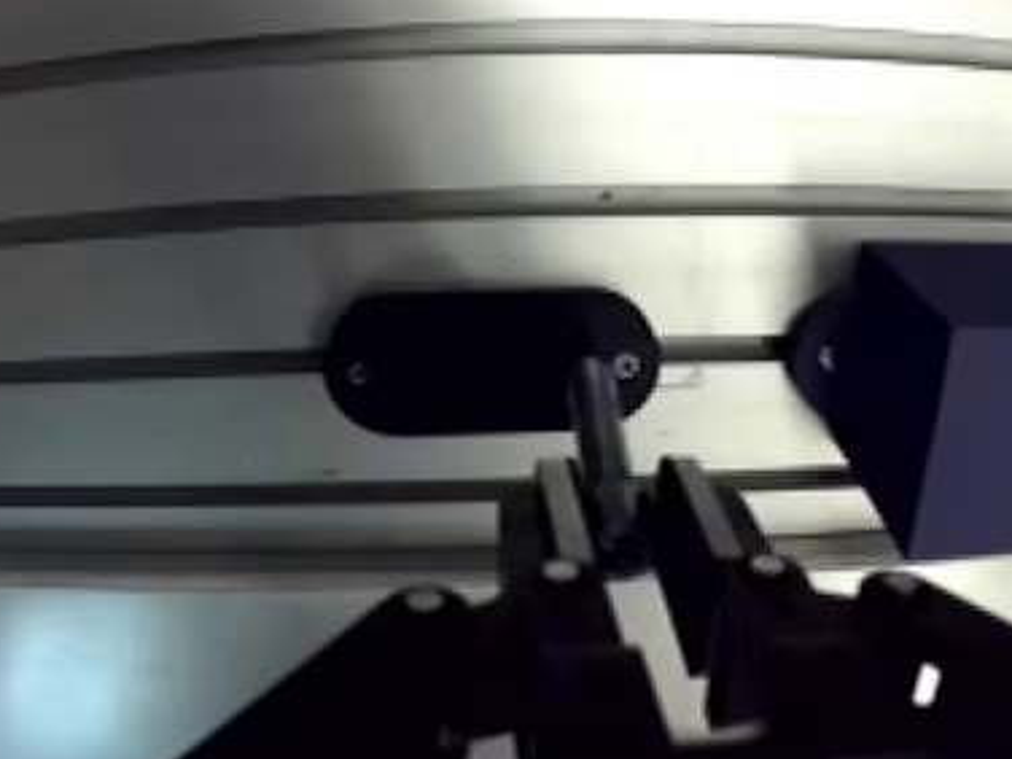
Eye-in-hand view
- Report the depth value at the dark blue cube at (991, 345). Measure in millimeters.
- 244 millimeters.
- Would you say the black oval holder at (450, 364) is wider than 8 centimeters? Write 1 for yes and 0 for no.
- 0
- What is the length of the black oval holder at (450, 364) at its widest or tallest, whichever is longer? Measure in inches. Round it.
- 4 inches.
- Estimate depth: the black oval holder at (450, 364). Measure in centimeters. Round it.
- 31 centimeters.
